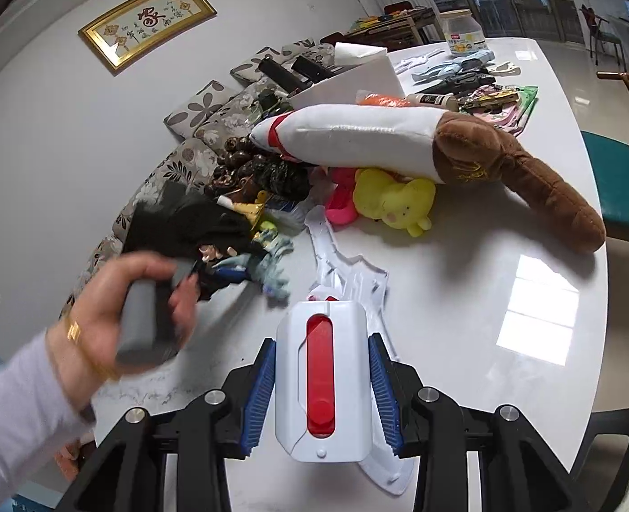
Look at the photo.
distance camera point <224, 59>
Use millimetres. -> 1721 millimetres.
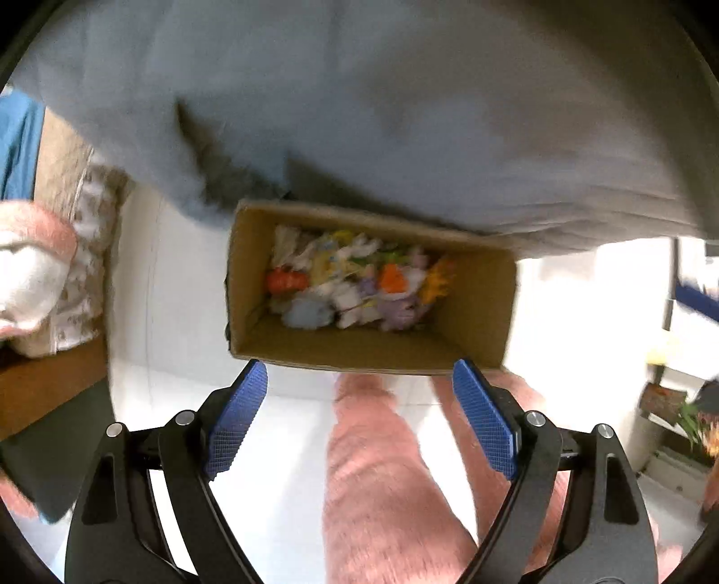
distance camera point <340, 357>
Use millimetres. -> 348 millimetres.
